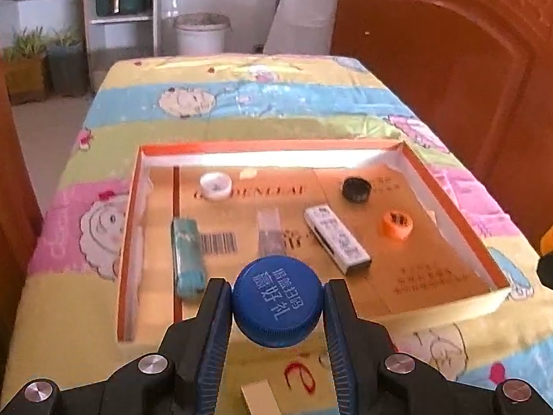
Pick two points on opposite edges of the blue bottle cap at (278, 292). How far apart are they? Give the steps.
Actual span ~ 3.1 cm
Endpoints: (278, 254), (278, 348)
Span in the image = 348 - 254 = 94 px
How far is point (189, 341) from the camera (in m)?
0.084
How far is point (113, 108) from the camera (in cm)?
51.6
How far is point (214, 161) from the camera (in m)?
0.406
